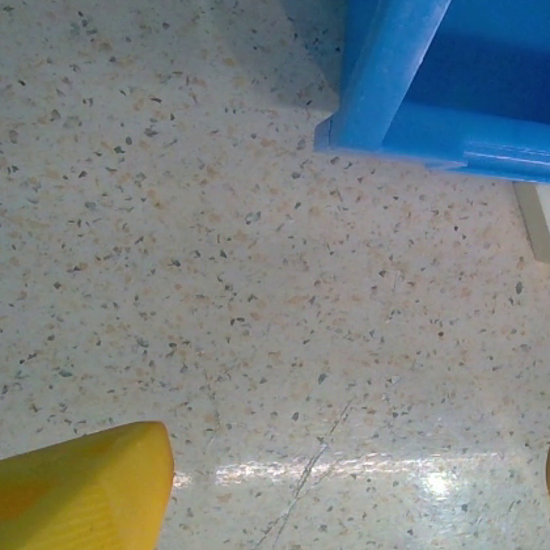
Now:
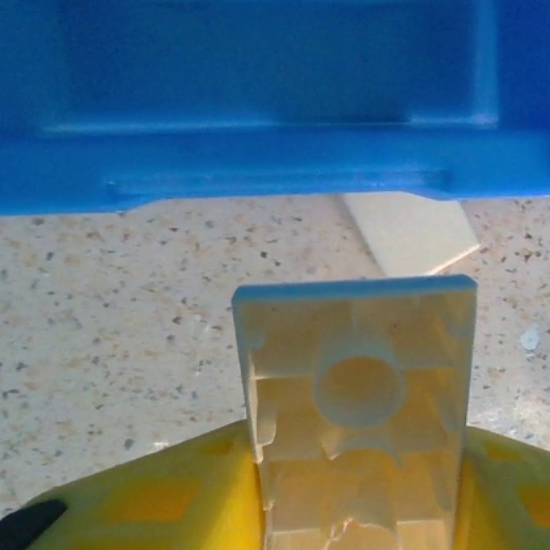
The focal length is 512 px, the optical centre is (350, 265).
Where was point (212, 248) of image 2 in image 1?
[420, 217]
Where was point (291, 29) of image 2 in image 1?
[508, 61]
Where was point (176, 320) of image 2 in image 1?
[381, 273]
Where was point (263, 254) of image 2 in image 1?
[455, 228]
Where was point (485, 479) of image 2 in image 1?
on the gripper
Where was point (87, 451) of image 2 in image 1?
[286, 381]
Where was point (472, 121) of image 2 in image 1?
out of view
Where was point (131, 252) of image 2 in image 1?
[360, 211]
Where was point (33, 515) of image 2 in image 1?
on the gripper
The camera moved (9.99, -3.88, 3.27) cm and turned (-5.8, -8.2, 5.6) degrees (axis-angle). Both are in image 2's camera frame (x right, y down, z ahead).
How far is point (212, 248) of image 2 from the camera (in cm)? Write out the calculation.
Match in image 1: (420, 217)
Lens distortion: small
Corrected for the turn = (420, 217) rotated by (5.8, 8.2, -5.6) degrees = (490, 151)
Shift in x = 490 - 212 = 278 px
Pixels from centre = 490 - 350 = 140 px
Depth = (focal length · move right - pixels from centre · move ahead) / shift = (512 · 9.99 - 140 · 3.27) / 278 = (5114.88 - 457.8) / 278 = 4657.08 / 278 = 16.8 cm
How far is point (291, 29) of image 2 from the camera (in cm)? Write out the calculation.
Match in image 1: (508, 61)
Lens distortion: small
Corrected for the turn = (508, 61) rotated by (5.8, 8.2, -5.6) degrees = (577, -36)
Shift in x = 577 - 291 = 286 px
Pixels from centre = 577 - 350 = 227 px
Depth = (focal length · move right - pixels from centre · move ahead) / shift = (512 · 9.99 - 227 · 3.27) / 286 = (5114.88 - 742.29) / 286 = 4372.59 / 286 = 15.3 cm
